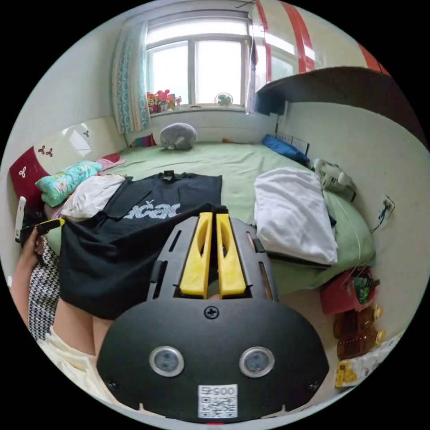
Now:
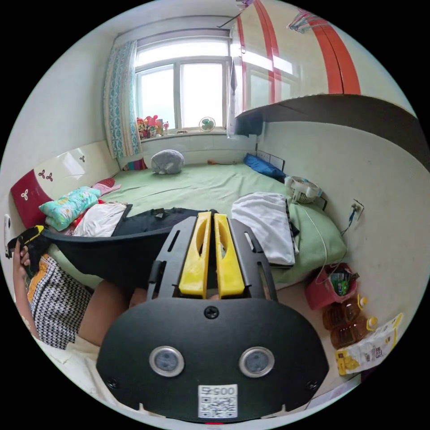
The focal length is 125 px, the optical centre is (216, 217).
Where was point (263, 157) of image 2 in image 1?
[284, 139]
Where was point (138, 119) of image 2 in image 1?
[148, 94]
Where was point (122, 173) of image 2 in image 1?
[129, 149]
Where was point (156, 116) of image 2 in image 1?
[168, 91]
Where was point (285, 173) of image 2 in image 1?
[309, 158]
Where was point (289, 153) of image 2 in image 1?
[314, 136]
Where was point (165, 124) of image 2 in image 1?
[177, 99]
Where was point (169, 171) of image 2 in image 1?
[179, 146]
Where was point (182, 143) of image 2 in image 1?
[195, 118]
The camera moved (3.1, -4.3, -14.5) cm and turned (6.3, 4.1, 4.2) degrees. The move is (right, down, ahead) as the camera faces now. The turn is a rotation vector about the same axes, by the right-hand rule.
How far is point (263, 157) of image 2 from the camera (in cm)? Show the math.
Same point in image 1: (284, 139)
Lens distortion: too large to triangulate
Depth by eye ≈ 155.0 cm
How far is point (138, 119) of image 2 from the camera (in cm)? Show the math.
Same point in image 1: (148, 94)
Lens distortion: too large to triangulate
Depth by eye ≈ 125.3 cm
